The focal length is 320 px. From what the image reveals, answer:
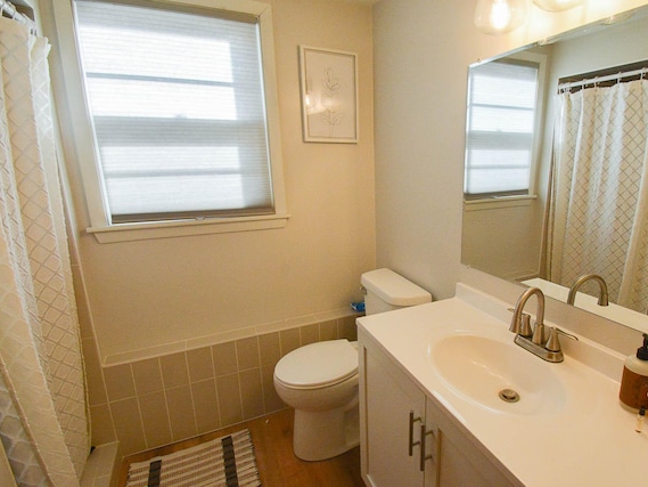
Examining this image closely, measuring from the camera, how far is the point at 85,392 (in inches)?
60.5

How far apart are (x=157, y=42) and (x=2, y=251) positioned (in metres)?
1.14

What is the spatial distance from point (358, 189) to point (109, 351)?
1577mm

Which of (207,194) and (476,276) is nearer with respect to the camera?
(476,276)

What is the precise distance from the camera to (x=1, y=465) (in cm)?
88

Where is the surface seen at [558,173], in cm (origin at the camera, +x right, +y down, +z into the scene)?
(73, -22, 97)

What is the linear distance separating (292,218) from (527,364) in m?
1.31

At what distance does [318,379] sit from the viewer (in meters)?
1.45

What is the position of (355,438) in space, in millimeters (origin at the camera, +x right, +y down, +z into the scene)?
(168, 1006, 1667)

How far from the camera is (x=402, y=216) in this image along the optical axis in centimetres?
172

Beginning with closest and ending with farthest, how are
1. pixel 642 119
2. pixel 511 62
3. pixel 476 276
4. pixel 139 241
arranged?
pixel 642 119
pixel 511 62
pixel 476 276
pixel 139 241

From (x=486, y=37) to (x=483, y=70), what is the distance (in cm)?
10

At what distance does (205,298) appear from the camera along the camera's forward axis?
1.79 metres

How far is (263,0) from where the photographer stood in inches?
63.1

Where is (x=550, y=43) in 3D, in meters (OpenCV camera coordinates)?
(0.67, -0.59, 0.92)

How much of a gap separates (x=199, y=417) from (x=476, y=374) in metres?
1.48

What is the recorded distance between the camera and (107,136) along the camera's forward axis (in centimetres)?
154

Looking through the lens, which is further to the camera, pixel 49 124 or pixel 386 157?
pixel 386 157

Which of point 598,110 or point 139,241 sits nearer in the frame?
point 598,110

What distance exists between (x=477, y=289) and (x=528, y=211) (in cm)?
36

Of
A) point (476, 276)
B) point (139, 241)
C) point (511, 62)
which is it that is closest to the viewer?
point (511, 62)

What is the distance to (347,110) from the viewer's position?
72.1 inches

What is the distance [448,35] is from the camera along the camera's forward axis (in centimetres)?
127
